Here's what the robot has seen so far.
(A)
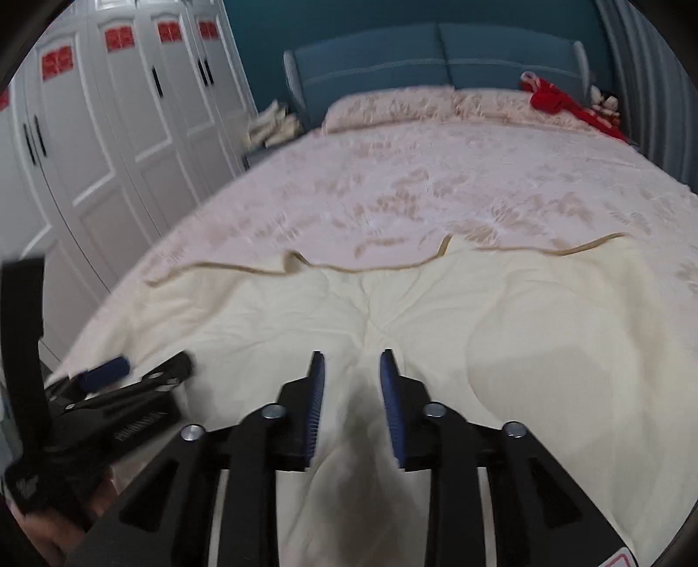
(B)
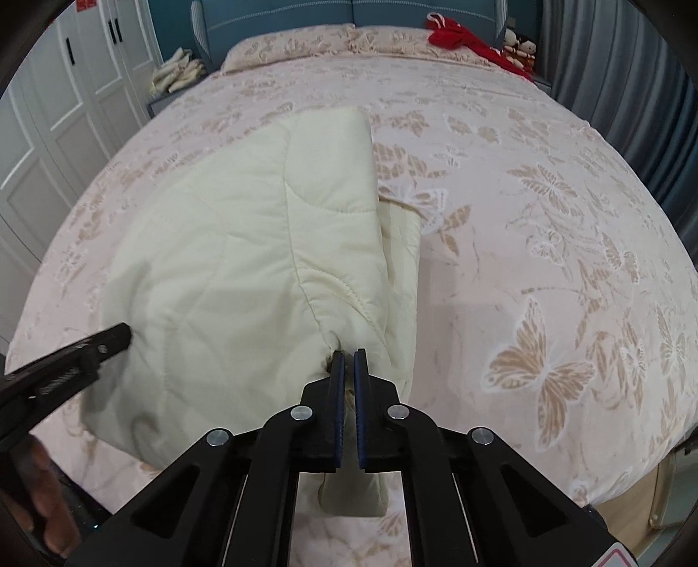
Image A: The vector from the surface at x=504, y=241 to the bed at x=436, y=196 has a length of 0.159 m.
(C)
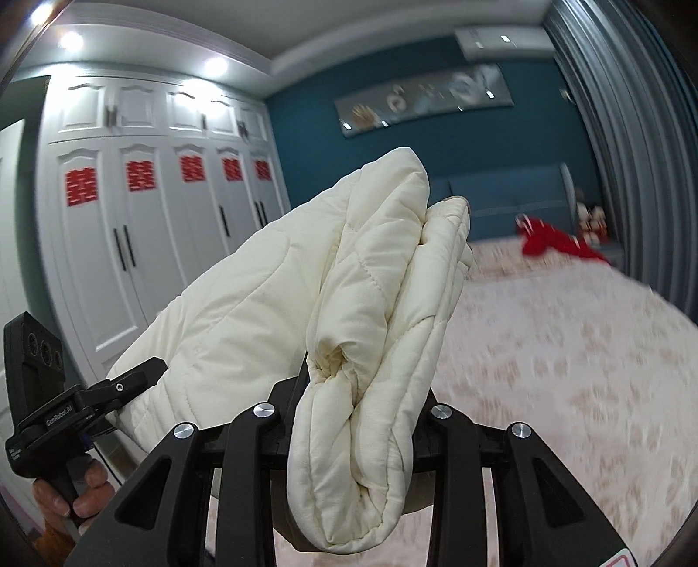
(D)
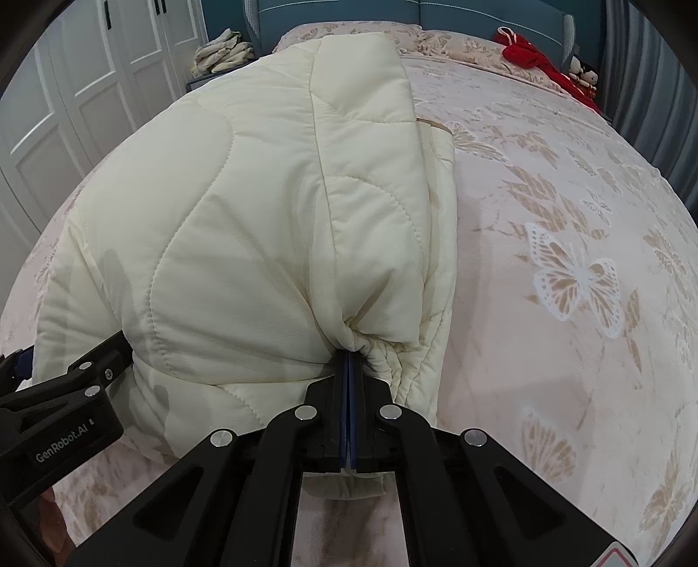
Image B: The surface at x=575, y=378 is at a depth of 0.179 m.
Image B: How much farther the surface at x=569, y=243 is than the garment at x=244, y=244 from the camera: 0.121 m.
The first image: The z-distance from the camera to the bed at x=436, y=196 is 0.396 m.
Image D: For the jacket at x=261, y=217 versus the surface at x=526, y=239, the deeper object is the surface at x=526, y=239.
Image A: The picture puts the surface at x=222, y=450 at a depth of 0.062 m.
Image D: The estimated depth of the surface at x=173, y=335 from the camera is 0.089 m.
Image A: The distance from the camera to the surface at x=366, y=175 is 0.537 m.
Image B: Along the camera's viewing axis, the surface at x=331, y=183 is 0.149 m out.
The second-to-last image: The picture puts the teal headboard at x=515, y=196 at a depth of 1.550 m.
